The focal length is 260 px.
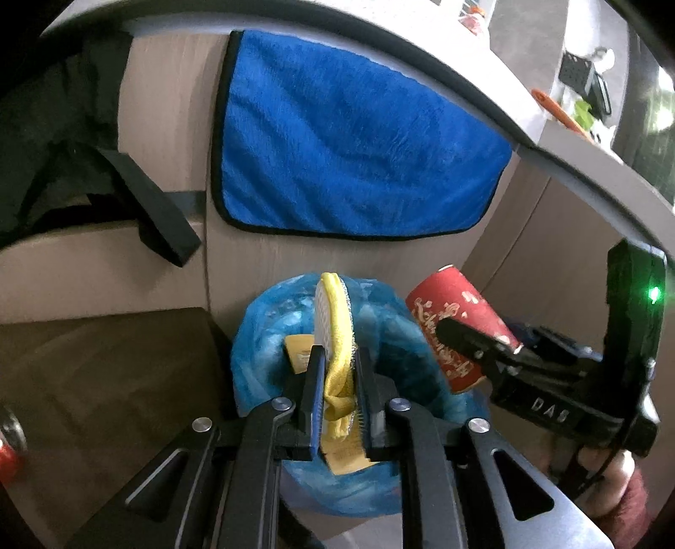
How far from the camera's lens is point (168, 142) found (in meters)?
0.134

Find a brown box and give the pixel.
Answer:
[105,380]

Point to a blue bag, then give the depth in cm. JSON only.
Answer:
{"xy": [261, 338], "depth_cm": 22.2}

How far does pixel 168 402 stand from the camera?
16.6 cm

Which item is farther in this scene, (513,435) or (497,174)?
(513,435)

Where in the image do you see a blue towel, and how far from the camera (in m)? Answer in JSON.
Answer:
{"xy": [350, 139], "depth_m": 0.184}

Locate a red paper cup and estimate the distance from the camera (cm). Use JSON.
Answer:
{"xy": [447, 312], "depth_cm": 16.5}

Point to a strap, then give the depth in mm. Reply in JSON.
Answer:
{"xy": [152, 205], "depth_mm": 139}

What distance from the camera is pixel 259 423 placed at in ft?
0.212

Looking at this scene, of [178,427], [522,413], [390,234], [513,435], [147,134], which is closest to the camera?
[522,413]

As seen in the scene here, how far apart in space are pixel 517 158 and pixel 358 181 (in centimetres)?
29.3

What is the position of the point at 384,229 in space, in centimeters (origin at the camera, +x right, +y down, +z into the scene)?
(4.8, -6.0, 26.9)

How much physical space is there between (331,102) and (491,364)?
202mm

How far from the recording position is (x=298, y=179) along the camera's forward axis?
0.620 feet

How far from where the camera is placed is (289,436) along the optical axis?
0.064m

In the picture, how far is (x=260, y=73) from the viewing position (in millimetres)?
122

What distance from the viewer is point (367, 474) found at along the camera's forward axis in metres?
0.163

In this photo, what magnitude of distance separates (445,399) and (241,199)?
278 millimetres

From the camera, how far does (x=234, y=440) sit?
0.061m

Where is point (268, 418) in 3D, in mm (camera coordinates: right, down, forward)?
(-21, 39, 67)

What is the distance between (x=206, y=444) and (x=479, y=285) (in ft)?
1.494

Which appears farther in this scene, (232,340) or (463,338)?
(232,340)
